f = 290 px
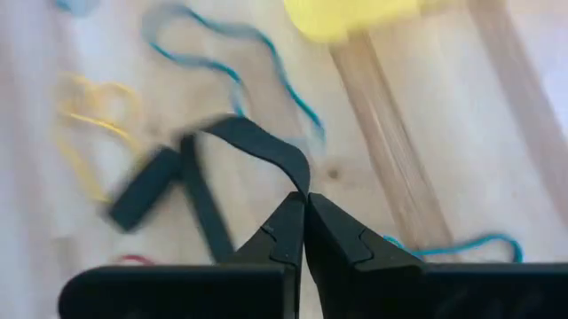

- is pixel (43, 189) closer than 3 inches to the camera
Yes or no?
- No.
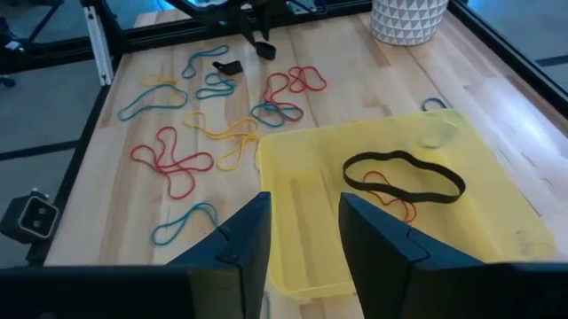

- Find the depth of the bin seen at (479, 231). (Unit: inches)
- Looks like 12.7 inches.
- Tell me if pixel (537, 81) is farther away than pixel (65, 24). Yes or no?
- No.
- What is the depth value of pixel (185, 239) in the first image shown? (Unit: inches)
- Roughly 7.0 inches from the viewpoint.
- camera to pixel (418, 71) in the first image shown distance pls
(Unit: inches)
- 6.5 inches, roughly.
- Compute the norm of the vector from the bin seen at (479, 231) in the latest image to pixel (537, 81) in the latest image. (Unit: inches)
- My estimate is 11.8 inches.
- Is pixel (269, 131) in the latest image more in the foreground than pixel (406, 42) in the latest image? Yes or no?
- Yes.
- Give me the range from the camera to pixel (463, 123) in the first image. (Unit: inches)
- Depth: 6.3 inches.
